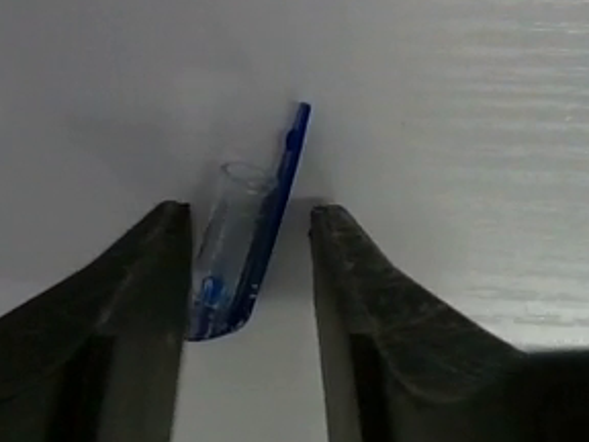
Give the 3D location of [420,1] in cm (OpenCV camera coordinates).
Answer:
(2.1, -3.7, 13.1)

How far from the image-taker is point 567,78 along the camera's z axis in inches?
5.27

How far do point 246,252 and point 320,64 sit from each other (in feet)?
0.123

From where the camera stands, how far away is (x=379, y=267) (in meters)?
0.110

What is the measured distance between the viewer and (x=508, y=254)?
0.146 metres

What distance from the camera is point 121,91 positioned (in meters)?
0.141

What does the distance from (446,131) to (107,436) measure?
0.267ft

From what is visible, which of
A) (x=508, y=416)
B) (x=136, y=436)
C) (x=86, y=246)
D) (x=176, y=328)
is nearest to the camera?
(x=508, y=416)

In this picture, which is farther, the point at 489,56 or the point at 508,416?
the point at 489,56

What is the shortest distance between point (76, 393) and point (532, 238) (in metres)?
0.096

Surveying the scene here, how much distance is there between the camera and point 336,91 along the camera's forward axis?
0.138 meters

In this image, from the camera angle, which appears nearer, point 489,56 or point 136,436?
point 136,436

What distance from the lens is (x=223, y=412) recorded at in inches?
6.37

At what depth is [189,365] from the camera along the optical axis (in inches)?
6.25

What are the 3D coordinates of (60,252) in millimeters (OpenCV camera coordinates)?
(-45, 6, 153)

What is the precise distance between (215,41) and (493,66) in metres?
0.048

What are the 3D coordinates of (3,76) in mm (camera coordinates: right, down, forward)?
(-53, -26, 142)

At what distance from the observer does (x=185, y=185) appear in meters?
0.146

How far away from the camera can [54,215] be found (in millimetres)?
150

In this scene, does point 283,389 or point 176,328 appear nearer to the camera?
point 176,328

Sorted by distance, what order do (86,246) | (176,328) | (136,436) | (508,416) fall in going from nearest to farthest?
(508,416), (136,436), (176,328), (86,246)

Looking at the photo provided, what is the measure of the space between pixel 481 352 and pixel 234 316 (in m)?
0.078

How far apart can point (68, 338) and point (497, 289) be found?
0.087m
